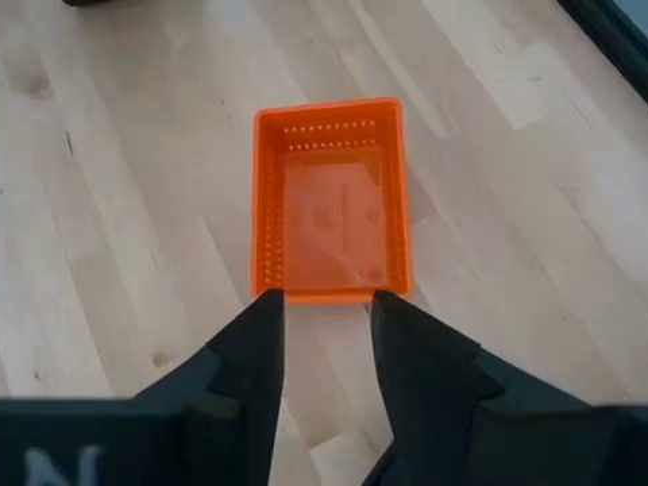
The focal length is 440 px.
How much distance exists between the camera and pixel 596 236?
36.4 cm

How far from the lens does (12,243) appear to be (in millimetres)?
419

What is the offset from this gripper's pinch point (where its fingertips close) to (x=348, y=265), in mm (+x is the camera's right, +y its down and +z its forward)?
(18, 0, 252)

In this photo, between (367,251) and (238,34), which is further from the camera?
(238,34)

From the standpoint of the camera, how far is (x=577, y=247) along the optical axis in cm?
36.4

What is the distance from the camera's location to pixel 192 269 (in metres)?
0.391

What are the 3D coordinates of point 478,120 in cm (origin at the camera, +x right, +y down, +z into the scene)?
(13.6, -10.9, 39.8)

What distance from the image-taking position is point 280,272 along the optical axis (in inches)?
13.93

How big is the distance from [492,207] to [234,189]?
22.8 centimetres

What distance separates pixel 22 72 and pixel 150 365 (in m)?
0.376

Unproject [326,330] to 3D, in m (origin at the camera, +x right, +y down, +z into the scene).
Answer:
(0.001, 0.073, 0.367)

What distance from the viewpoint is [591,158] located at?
0.379 metres

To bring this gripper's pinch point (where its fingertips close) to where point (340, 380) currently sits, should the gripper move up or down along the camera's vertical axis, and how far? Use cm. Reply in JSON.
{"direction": "down", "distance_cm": 9.4}

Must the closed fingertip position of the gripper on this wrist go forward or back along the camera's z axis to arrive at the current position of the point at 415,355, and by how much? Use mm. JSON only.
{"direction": "back", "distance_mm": 31}

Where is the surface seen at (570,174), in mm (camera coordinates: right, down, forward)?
(204, -57, 378)

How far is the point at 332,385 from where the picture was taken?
1.170 ft

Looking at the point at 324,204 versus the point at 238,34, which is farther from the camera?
the point at 238,34

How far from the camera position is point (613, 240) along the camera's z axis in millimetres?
362

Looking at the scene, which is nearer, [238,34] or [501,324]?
[501,324]

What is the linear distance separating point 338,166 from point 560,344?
224 mm

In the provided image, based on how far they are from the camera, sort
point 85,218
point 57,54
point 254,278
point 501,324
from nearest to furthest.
point 254,278
point 501,324
point 85,218
point 57,54

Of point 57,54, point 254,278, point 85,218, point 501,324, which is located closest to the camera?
point 254,278

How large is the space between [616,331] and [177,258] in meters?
0.364

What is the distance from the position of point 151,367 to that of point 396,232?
241mm

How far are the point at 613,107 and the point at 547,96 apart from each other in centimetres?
5.2

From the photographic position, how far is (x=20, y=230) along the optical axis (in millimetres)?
422

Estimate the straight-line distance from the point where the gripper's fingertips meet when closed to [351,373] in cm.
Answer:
26.4
